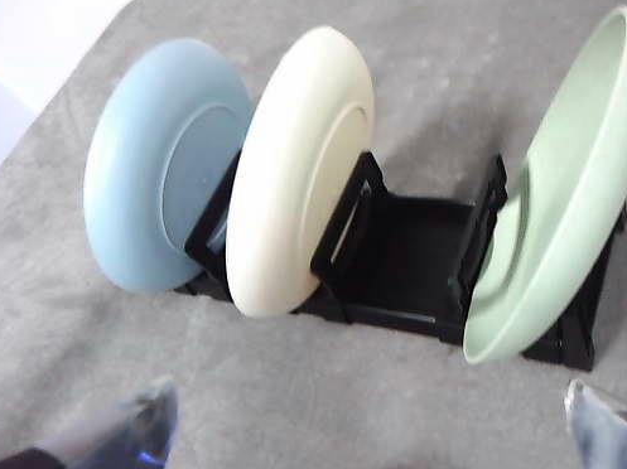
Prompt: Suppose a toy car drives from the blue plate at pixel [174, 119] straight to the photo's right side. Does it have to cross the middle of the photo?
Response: Yes

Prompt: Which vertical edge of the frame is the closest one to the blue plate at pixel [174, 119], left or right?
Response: Left

